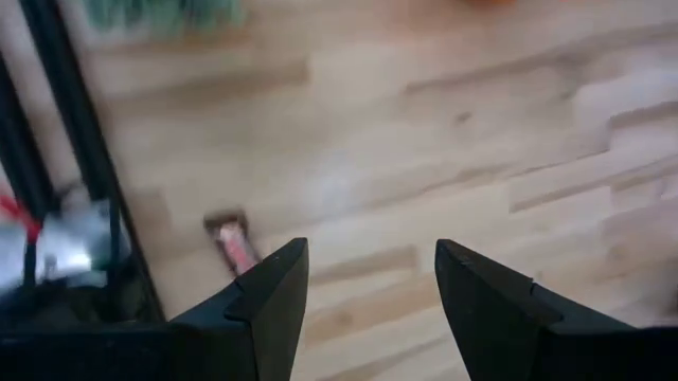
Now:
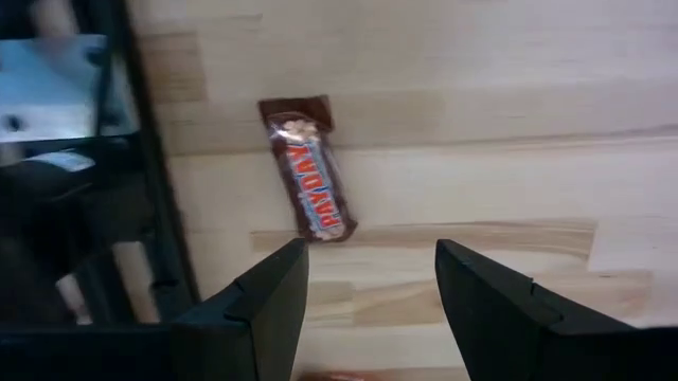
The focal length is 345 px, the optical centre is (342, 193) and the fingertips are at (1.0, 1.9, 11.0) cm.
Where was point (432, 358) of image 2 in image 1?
[348, 363]
